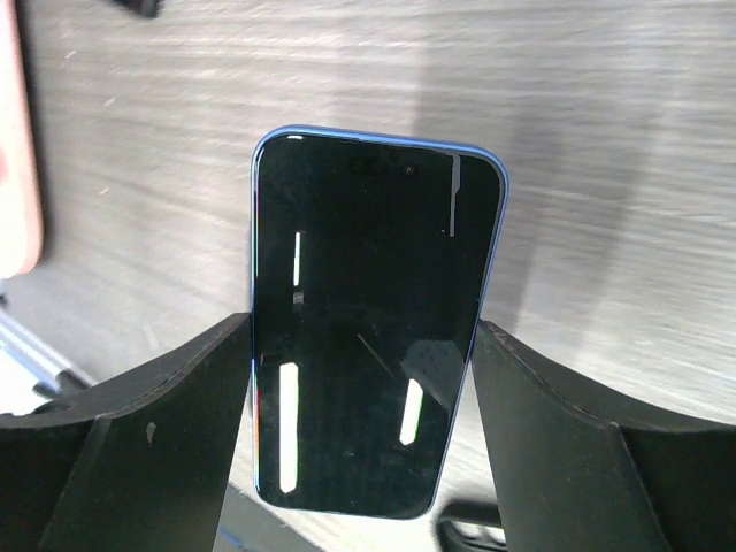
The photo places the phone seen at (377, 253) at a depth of 5 inches.
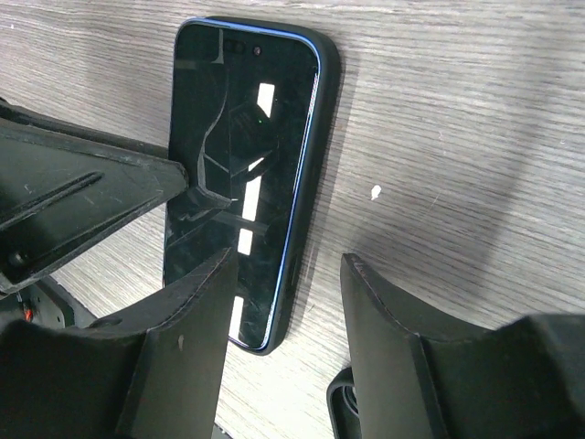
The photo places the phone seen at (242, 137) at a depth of 6 inches.
